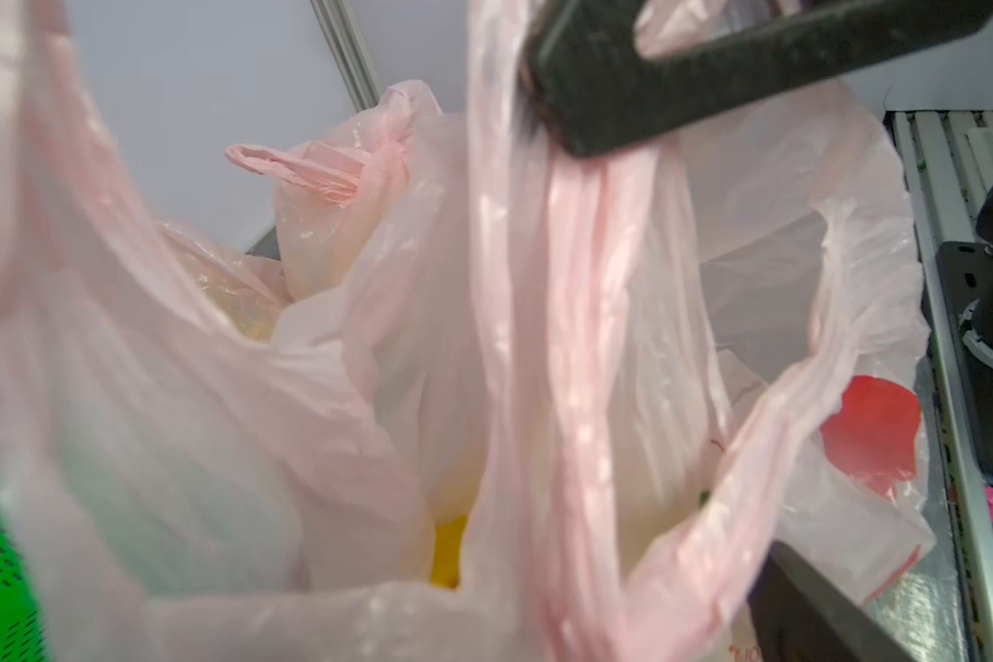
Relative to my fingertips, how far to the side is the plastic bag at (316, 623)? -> Left by 3.1 centimetres
